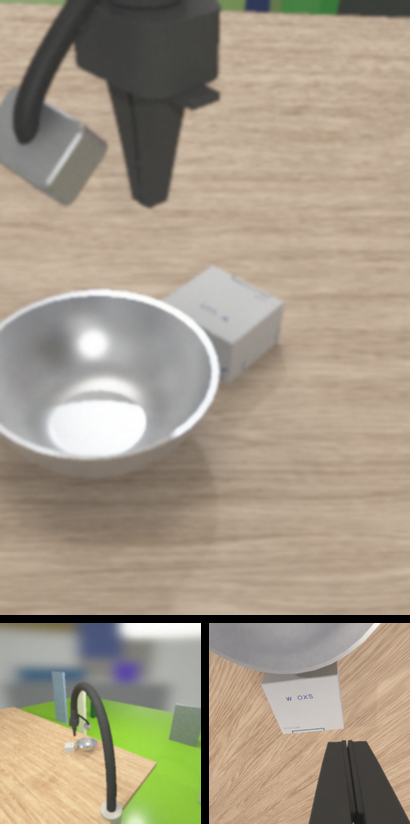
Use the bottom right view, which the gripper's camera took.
camera depth of the box at x=306, y=699: 17.8 cm.
camera-nearest of the spot at x=278, y=774 and the spot at x=236, y=643: The spot at x=236, y=643.
depth reading for the spot at x=312, y=682: 16.5 cm.
closest to lens, the spot at x=328, y=729 or the spot at x=319, y=688: The spot at x=319, y=688.
nearest to cam (the spot at x=219, y=626|the spot at x=296, y=801): The spot at x=219, y=626.
the spot at x=312, y=682 to the box at x=306, y=699 straight line: 1.9 cm.
est. distance the spot at x=219, y=626 to the spot at x=328, y=729: 12.4 cm.
